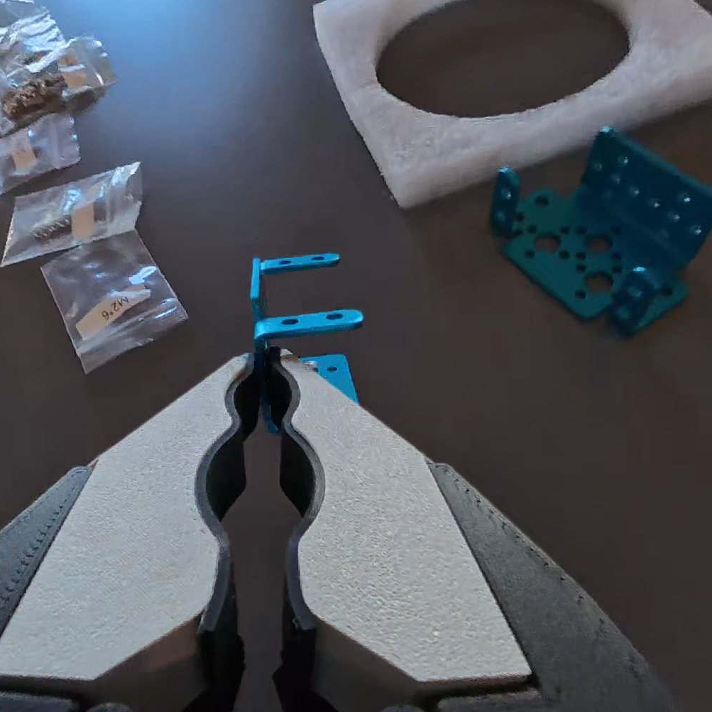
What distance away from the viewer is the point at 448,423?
172 mm

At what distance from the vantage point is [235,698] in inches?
5.39

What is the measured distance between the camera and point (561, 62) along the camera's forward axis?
0.243 metres

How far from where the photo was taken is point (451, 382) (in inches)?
7.04

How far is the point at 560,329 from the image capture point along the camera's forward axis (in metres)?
0.185

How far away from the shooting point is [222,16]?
0.292m

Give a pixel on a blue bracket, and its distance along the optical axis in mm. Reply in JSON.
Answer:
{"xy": [295, 319], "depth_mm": 133}

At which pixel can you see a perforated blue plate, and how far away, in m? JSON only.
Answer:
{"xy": [602, 238], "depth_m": 0.200}

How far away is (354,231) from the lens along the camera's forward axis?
0.697 feet

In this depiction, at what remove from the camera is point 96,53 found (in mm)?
287
